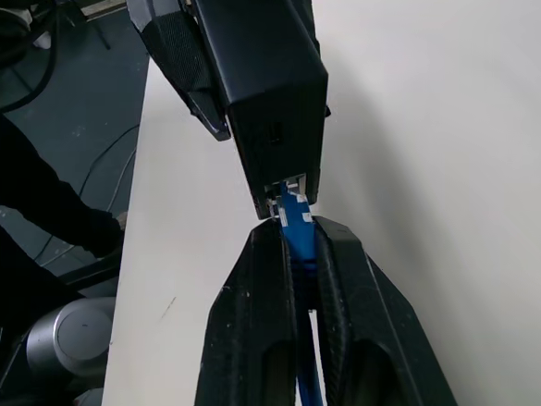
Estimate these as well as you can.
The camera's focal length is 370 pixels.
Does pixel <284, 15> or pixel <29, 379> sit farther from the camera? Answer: I think pixel <29, 379>.
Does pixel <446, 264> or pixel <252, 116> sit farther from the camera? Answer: I think pixel <446, 264>.
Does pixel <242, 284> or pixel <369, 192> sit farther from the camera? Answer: I think pixel <369, 192>.
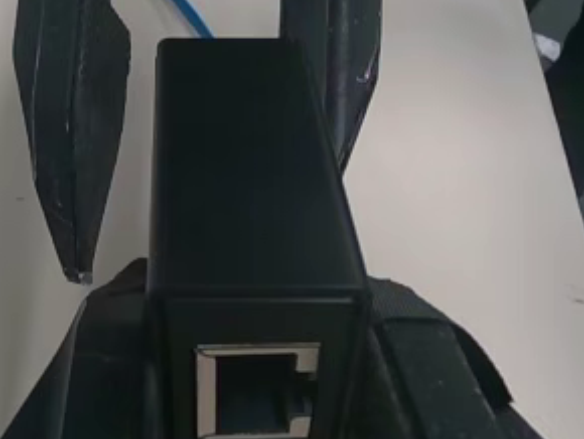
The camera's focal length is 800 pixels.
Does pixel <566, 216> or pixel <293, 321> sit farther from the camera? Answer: I think pixel <566, 216>.
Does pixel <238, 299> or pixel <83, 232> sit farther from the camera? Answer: I think pixel <83, 232>.
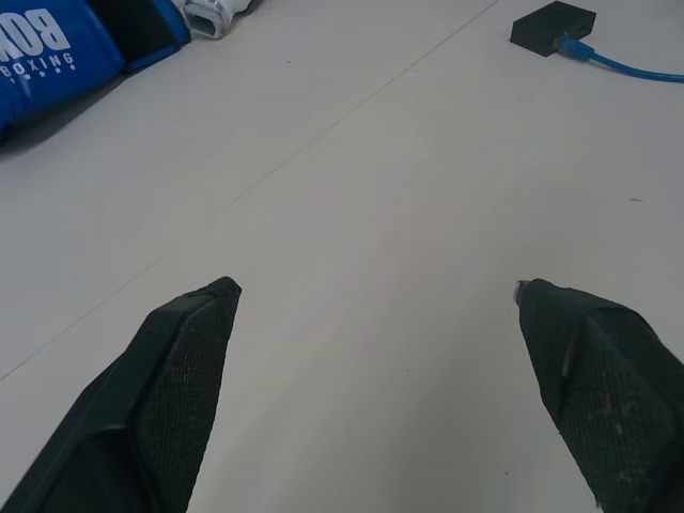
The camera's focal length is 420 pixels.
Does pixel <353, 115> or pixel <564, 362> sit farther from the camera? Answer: I think pixel <353, 115>.
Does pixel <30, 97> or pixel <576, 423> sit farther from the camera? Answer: I think pixel <30, 97>.
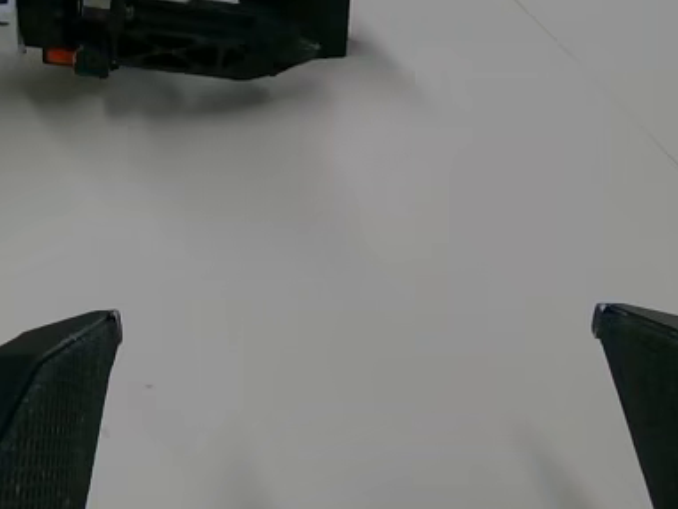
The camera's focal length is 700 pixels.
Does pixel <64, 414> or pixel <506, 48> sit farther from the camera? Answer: I think pixel <506, 48>.
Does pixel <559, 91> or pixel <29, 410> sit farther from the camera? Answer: I think pixel <559, 91>.
